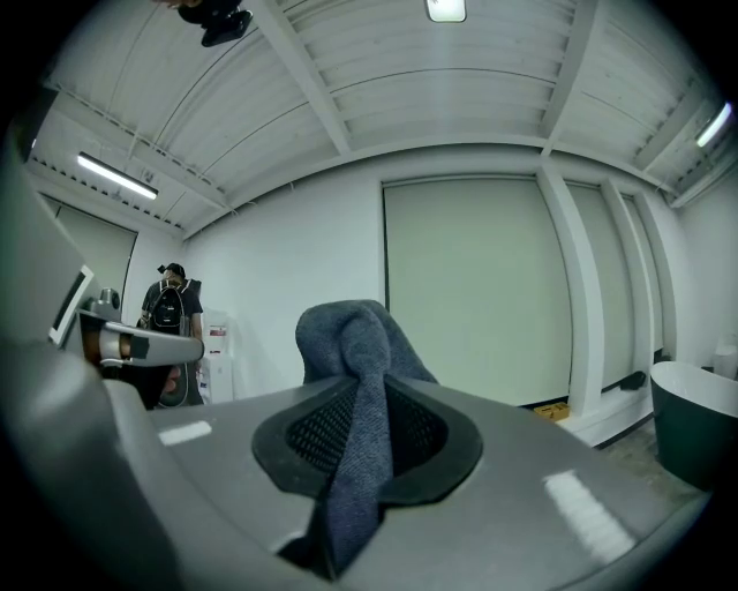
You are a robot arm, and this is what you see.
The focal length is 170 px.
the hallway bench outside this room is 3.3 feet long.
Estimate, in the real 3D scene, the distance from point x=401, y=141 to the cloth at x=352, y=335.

162.4 cm

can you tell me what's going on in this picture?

a bluish-grey cloth is draped over a grey surface with a dark mesh-lined opening, in a white room where a person wearing a backpack stands in the background.

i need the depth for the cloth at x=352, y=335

11.6 cm

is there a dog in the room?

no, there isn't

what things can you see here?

cloth, gripper, person, backpack, white-and-dark tub, ceiling lights

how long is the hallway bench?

3.3 feet

